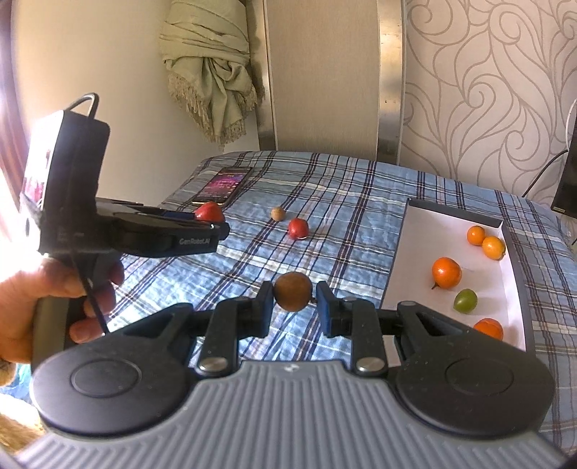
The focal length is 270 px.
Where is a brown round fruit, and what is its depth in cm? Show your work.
Location: (293, 296)
Edge pixels: (293, 271), (293, 312)
Size in the image = 312 - 271 = 41 px
Physical size: about 2.2 cm
Distance = focal length * physical size / size in the image = 270 * 2.2 / 41 = 14.5 cm
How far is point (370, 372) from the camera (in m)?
0.053
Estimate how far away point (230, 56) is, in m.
0.557
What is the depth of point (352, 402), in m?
0.044
